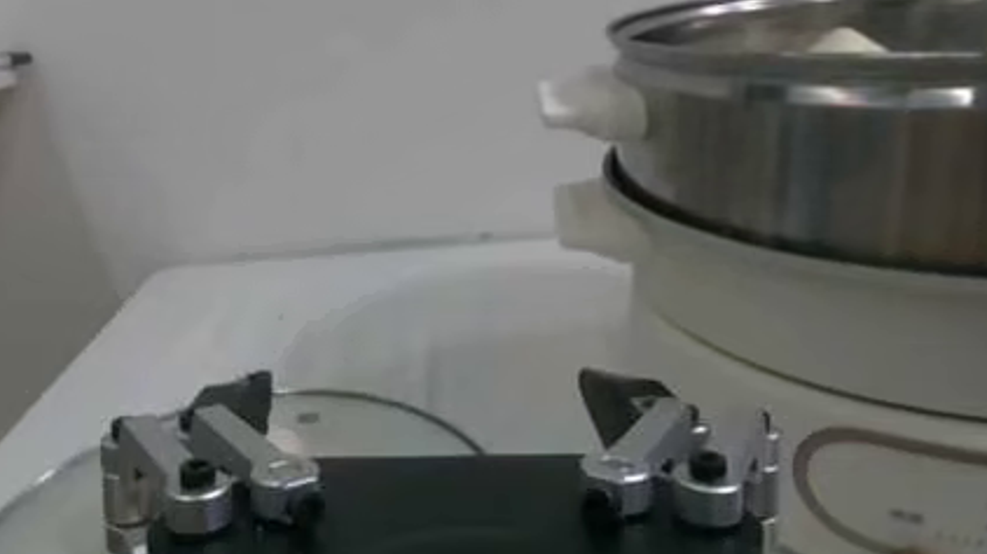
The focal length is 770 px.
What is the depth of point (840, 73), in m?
0.250
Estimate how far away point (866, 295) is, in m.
0.265
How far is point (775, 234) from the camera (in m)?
0.284
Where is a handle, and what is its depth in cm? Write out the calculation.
Position in the image: (592, 106)
Endpoints: (539, 104), (644, 104)
Size in the image = 644 - 539 = 105 px
Physical size ≈ 4.8 cm
Depth = focal length × physical size / size in the image = 770 × 4.8 / 105 = 35.2 cm
